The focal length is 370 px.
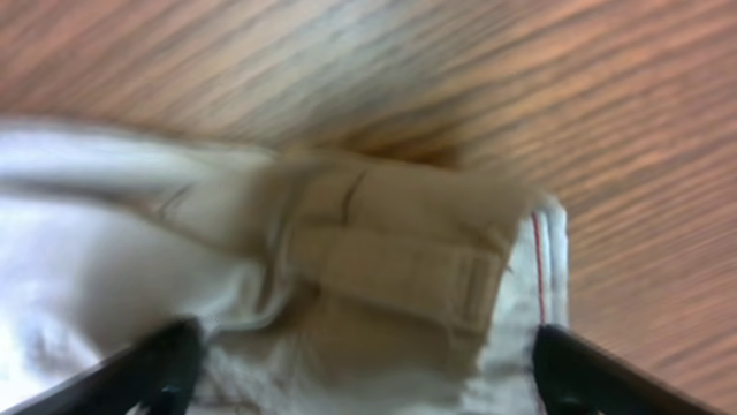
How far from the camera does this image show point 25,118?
0.143 meters

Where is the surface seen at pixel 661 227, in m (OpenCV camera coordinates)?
(0.126, 0.009, 0.157)

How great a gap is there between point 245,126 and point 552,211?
127 millimetres

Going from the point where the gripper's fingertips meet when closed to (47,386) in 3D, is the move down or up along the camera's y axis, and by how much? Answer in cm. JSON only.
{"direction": "down", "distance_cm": 4.4}

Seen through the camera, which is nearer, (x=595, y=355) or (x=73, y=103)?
(x=595, y=355)

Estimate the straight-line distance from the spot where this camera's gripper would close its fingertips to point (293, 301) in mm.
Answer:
56

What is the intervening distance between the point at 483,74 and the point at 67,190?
0.541 ft

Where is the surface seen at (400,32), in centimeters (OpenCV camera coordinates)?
(1.3, -6.3, 13.6)

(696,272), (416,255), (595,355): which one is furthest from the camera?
(696,272)

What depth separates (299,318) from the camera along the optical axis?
0.143 meters

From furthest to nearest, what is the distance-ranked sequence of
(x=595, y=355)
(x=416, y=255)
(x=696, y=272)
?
(x=696, y=272) → (x=416, y=255) → (x=595, y=355)

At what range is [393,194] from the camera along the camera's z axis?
13.7cm

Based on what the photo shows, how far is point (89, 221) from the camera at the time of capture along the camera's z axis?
0.472 ft

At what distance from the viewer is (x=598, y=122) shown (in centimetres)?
14.6

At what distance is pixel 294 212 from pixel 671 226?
158 mm

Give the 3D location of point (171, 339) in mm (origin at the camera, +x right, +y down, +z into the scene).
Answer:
(-42, 29, 80)

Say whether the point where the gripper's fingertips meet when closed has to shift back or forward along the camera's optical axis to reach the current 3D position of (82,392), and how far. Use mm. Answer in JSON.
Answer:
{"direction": "back", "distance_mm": 36}

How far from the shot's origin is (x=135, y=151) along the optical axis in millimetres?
143

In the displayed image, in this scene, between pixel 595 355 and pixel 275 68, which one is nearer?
pixel 595 355

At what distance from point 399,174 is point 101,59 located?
0.118 m

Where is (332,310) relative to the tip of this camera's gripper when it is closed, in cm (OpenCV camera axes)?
(-1.2, 0.4, 4.4)

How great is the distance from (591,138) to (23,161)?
222mm

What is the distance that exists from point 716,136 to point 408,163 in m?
0.123

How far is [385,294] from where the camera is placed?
13.4 cm

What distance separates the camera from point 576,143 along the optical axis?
148 millimetres

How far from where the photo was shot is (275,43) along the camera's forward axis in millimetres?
137

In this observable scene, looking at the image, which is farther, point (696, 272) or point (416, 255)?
point (696, 272)
